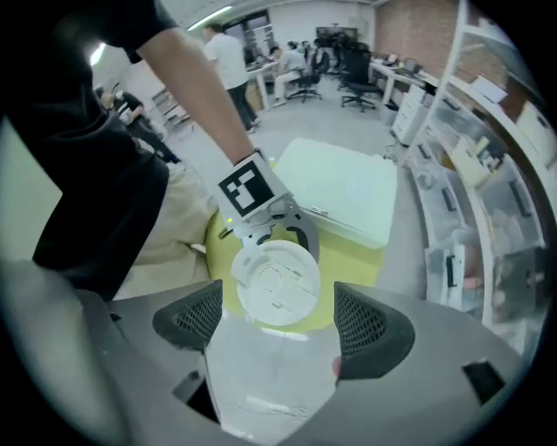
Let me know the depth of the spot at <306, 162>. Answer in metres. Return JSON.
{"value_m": 0.346}
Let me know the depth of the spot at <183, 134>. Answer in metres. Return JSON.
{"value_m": 2.616}
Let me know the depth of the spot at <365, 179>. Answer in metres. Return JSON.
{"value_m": 0.293}
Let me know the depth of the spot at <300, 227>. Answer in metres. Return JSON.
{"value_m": 0.184}
